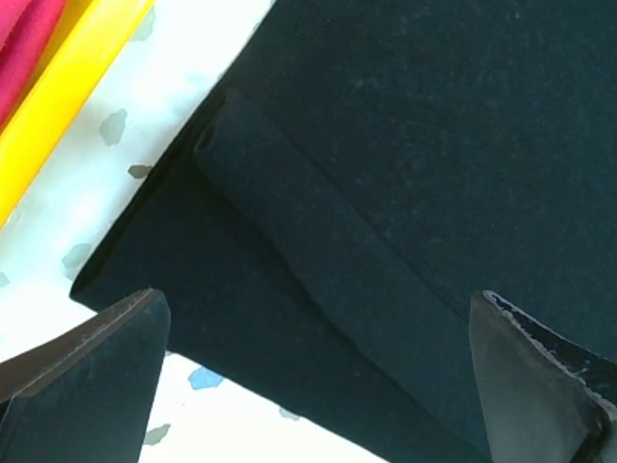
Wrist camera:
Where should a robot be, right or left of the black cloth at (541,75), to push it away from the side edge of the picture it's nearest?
Right
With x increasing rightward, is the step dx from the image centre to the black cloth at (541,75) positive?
Yes
